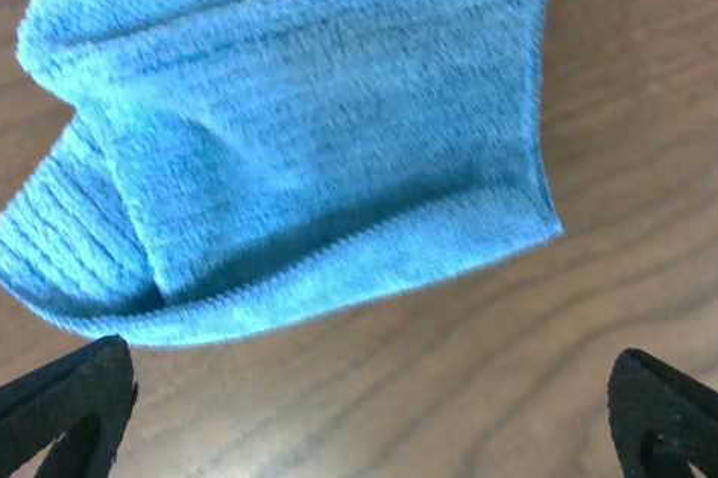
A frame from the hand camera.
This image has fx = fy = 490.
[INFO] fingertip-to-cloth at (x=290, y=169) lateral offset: 3 centimeters left
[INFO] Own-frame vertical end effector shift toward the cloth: up
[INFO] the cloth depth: 17 centimeters
